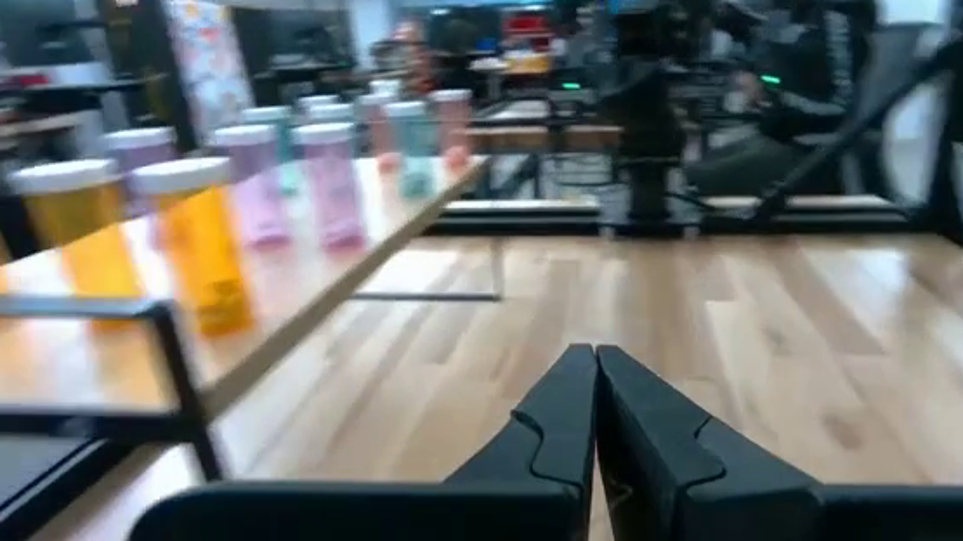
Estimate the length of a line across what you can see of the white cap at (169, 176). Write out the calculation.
Actual span ~ 3.6 cm
Opposite edges: (133, 181), (228, 170)
Span in pixels = sqrt((228 - 133)**2 + (181 - 170)**2) = 96 px
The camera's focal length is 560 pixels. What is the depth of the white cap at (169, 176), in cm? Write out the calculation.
Distance = focal length * actual span / span in pixels = 560 * 3.6 / 96 = 21.0 cm
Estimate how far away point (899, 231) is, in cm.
72.7
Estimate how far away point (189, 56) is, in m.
3.804
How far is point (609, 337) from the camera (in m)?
0.501
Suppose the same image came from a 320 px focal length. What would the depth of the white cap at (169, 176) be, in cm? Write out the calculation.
Distance = focal length * actual span / span in pixels = 320 * 3.6 / 96 = 12.0 cm
